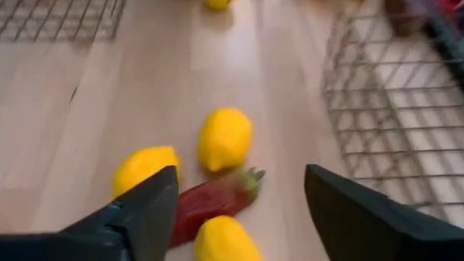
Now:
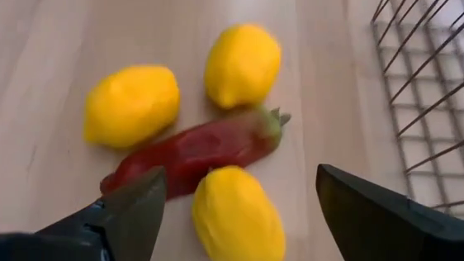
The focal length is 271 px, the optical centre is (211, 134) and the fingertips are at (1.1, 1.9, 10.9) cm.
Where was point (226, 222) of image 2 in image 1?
[220, 257]
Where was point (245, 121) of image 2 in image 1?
[229, 180]
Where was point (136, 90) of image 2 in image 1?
[148, 166]
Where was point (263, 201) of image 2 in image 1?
[247, 240]
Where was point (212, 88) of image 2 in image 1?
[203, 159]
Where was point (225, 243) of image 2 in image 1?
out of view
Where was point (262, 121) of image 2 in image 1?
[242, 179]
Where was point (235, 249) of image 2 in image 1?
out of view
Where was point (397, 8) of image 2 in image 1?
[341, 79]
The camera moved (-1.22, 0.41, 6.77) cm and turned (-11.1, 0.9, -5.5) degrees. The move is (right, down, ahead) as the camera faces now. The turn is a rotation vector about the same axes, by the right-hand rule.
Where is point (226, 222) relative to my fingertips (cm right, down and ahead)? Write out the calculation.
In image 1: (220, 257)
Lens distortion: small
Without the rotation = (220, 257) rotated by (11.1, -0.9, 5.5) degrees = (207, 198)
Shift in y = 198 - 222 = -24 px
Pixels from centre = 198 - 134 = 64 px
Depth = (focal length * move down - pixels from centre * move ahead) / shift = (271 * 0.41 - 64 * 6.77) / (-24) = (111.11 - 433.28) / (-24) = -322.17 / (-24) = 13.4 cm
Right of the camera = (x - centre x) * depth / focal length = (226 - 211) * 13.4 / 271 = 0.7 cm
Down from the camera = (y - centre y) * depth / focal length = (222 - 134) * 13.4 / 271 = 4.4 cm
From the fingertips = (right, down, depth) - fingertips = (0.7, 4.4, 13.4) - (1.1, 1.9, 10.9) = (-0.4, 2.5, 2.5) cm
Between the fingers? no
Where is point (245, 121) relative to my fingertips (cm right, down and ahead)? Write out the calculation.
In image 1: (229, 180)
Lens distortion: small
Without the rotation = (229, 180) rotated by (11.1, -0.9, 5.5) degrees = (223, 128)
Shift in x = 223 - 245 = -22 px
Pixels from centre = 223 - 211 = 12 px
Depth = (focal length * move right - pixels from centre * move ahead) / shift = (271 * (-1.22) - 12 * 6.77) / (-22) = (-330.62 - 81.24) / (-22) = -411.86 / (-22) = 18.7 cm
Right of the camera = (x - centre x) * depth / focal length = (245 - 211) * 18.7 / 271 = 2.3 cm
Down from the camera = (y - centre y) * depth / focal length = (121 - 134) * 18.7 / 271 = -0.9 cm
From the fingertips = (right, down, depth) - fingertips = (2.3, -0.9, 18.7) - (1.1, 1.9, 10.9) = (1.2, -2.8, 7.8) cm
Between the fingers? no
